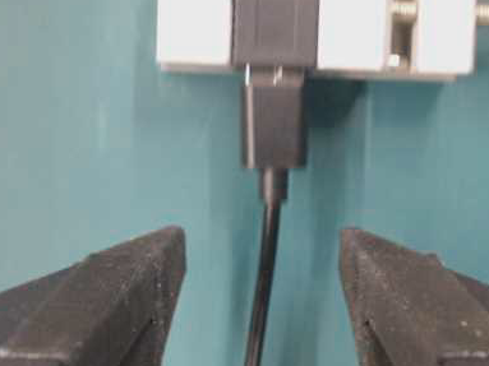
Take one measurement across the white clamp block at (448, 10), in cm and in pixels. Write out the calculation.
True size ~ 1.1 cm
Edge pixels: (418, 9), (476, 12)
Size in pixels = sqrt((476 - 418)**2 + (12 - 9)**2) = 58 px
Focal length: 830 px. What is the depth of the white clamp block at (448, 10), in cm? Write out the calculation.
Depth = focal length * true size / size in pixels = 830 * 1.1 / 58 = 15.7 cm
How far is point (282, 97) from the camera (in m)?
0.160
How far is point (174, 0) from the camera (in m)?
0.155
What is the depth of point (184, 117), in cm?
18.2
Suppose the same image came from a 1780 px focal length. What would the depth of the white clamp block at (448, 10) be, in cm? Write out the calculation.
Depth = focal length * true size / size in pixels = 1780 * 1.1 / 58 = 33.8 cm
